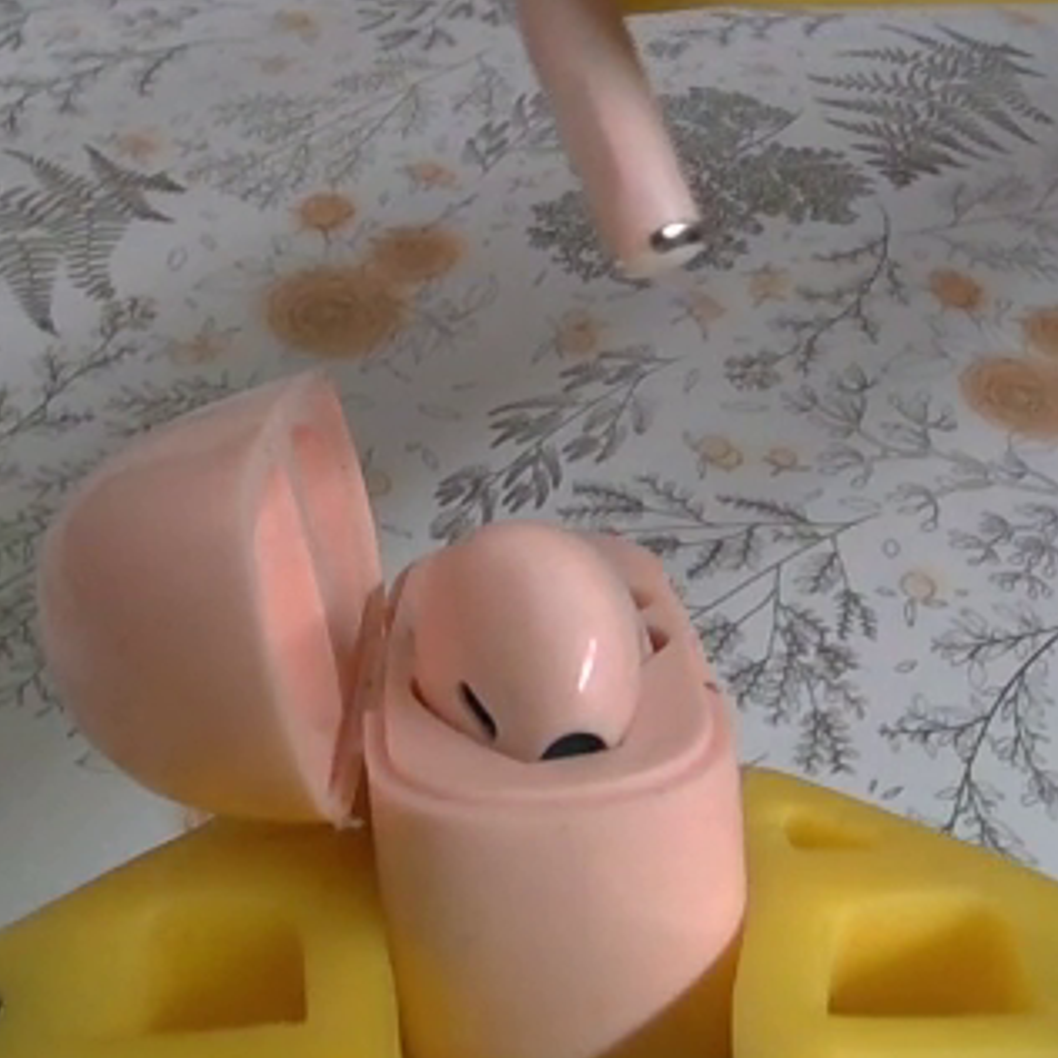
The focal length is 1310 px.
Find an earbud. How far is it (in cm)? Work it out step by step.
Pixel: (523, 627)
Endpoints: (493, 528), (556, 757)
Apparent span = √((556 − 493)² + (757 − 528)²) = 238 px
Physical span ≈ 1.3 cm
Distance = focal length × physical span / apparent span = 1310 × 1.3 / 238 = 7.2 cm
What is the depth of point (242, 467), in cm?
6.8
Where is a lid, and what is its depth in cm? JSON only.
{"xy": [212, 567], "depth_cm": 6.3}
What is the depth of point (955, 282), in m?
0.456
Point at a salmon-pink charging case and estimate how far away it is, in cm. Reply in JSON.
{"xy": [229, 634], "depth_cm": 6.2}
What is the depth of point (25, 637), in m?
0.309
